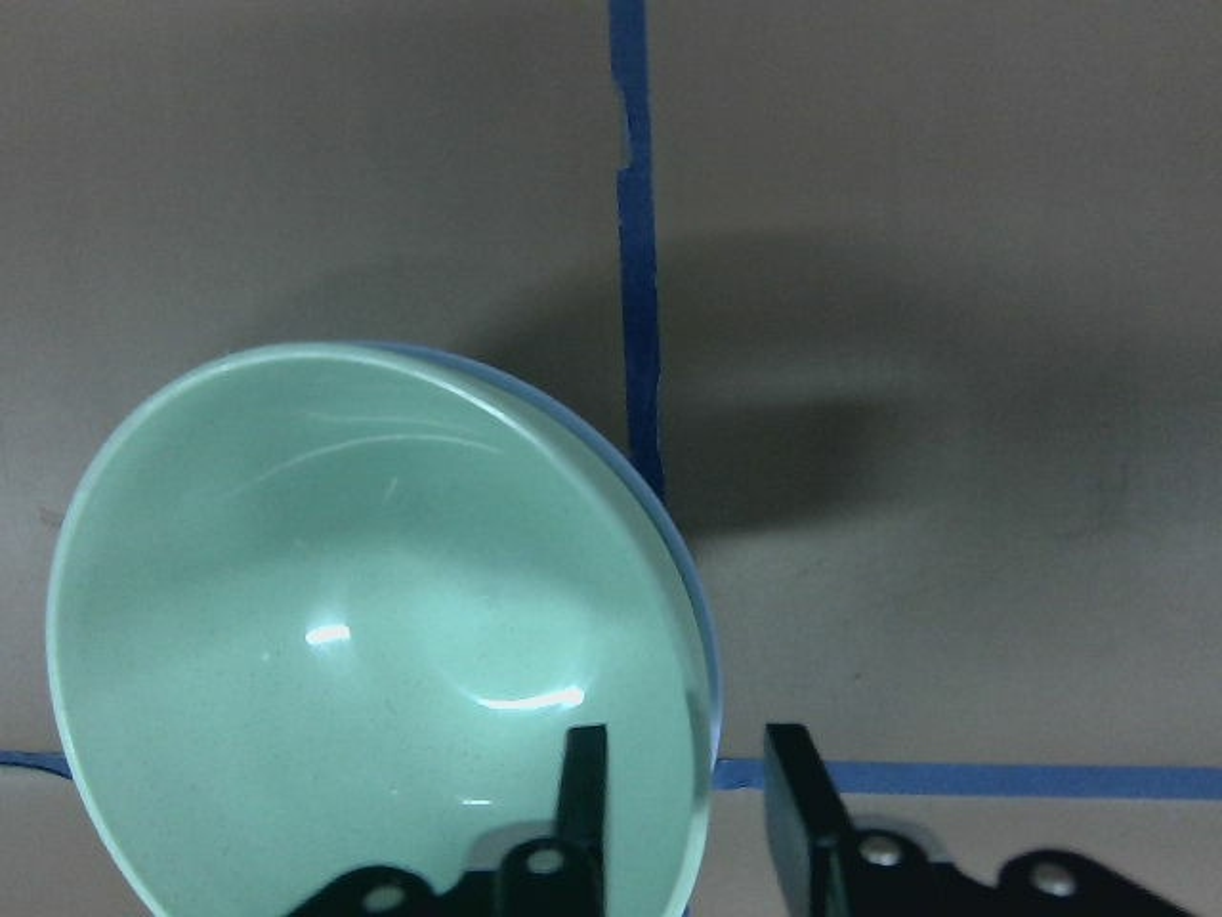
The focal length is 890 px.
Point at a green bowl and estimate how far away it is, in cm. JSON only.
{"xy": [354, 572], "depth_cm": 24.6}
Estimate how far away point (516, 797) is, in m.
0.243
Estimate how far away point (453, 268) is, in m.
0.248
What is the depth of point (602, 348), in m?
0.247
